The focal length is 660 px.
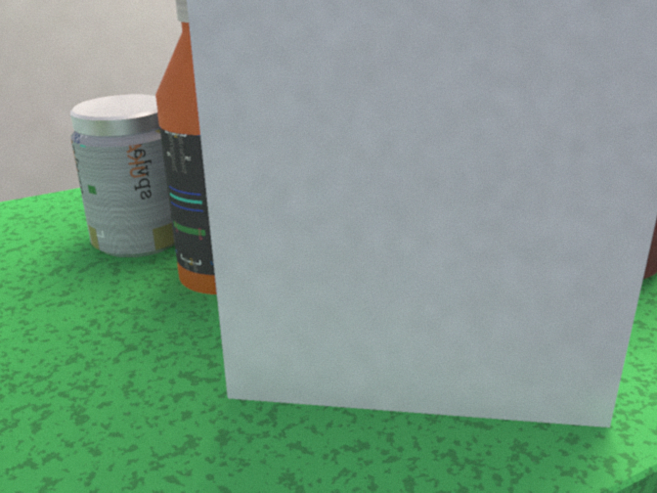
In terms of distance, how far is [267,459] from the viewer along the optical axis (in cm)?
31.0

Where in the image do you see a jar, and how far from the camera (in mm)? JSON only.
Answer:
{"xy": [122, 175], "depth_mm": 467}

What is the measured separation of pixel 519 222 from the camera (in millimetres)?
287

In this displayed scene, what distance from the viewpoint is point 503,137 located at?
27.2cm

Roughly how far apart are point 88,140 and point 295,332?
236mm

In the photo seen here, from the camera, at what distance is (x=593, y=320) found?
30.3 cm

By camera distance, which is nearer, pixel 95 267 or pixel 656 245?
pixel 656 245

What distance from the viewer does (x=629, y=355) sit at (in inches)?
15.01

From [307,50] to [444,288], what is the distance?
0.123 m

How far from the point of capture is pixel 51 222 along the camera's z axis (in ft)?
1.851

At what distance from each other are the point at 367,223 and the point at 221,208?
0.220 ft

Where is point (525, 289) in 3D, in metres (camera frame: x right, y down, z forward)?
(0.089, 0.019, 0.301)

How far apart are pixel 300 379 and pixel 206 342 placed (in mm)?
84

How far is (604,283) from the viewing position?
29.5 centimetres

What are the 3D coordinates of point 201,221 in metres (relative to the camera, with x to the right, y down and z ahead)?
(-0.082, -0.016, 0.426)

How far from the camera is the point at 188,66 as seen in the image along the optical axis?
1.293 ft

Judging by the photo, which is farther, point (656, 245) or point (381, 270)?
point (656, 245)

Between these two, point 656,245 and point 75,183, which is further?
point 75,183
